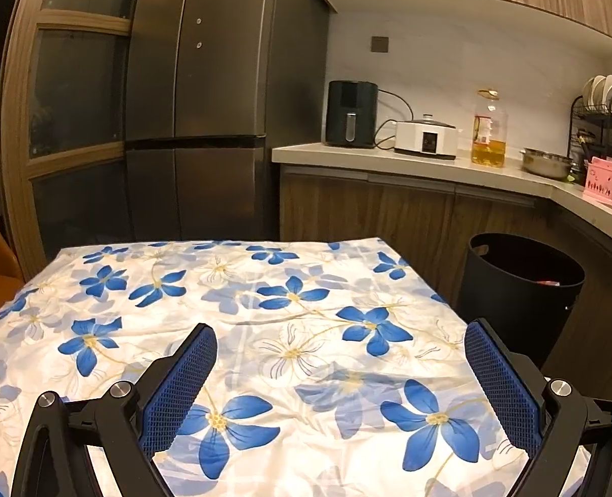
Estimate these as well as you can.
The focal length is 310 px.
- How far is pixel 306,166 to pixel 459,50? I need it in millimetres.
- 1002 mm
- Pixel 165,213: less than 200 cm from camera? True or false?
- true
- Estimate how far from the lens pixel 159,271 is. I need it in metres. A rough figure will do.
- 0.49 m
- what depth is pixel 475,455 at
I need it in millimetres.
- 197 mm
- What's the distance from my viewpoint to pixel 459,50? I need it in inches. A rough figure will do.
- 45 in
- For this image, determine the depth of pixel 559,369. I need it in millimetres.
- 563 mm
